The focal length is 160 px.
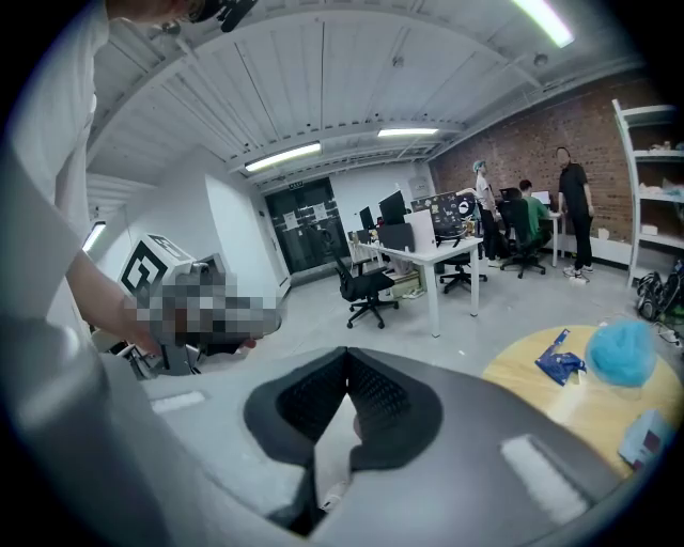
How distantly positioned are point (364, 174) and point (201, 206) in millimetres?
3964

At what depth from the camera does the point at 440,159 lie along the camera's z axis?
11.868 ft

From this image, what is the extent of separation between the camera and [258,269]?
266.9cm

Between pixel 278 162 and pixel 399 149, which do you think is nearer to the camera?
pixel 278 162

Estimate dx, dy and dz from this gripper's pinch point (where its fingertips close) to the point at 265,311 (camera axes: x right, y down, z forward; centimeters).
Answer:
(-9.4, 0.1, 8.1)

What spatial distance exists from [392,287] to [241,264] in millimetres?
2222

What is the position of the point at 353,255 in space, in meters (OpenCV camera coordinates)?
(0.200, -0.347, 4.425)

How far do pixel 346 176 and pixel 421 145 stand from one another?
2136 mm

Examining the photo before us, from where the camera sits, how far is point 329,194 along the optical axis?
13.955 ft

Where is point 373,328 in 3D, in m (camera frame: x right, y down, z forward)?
(0.303, 0.662, 1.699)

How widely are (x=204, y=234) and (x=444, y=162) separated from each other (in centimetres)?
544.7

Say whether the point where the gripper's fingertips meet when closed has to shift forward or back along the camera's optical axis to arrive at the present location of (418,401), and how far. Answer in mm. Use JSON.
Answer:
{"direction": "back", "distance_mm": 54}

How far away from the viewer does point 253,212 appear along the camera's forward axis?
10.076 feet

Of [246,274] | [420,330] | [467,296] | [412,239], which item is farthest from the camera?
[246,274]

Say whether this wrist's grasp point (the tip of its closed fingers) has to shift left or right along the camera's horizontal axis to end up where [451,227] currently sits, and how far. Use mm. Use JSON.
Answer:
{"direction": "right", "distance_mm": 833}

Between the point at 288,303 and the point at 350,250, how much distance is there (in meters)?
2.317

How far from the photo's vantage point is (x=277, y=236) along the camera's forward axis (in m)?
4.297

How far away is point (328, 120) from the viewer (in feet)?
6.651

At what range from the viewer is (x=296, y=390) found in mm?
62

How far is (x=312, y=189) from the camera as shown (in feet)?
13.746

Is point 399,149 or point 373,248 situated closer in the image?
point 373,248

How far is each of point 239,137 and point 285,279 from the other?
324.0 cm

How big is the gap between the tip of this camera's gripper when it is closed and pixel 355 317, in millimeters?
1830

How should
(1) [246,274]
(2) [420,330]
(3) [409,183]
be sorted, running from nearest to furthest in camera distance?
(2) [420,330] → (1) [246,274] → (3) [409,183]

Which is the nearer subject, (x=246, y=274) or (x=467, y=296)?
(x=467, y=296)

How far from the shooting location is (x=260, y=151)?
2.175 m

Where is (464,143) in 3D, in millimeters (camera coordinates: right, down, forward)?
(2761, -2915, 2687)
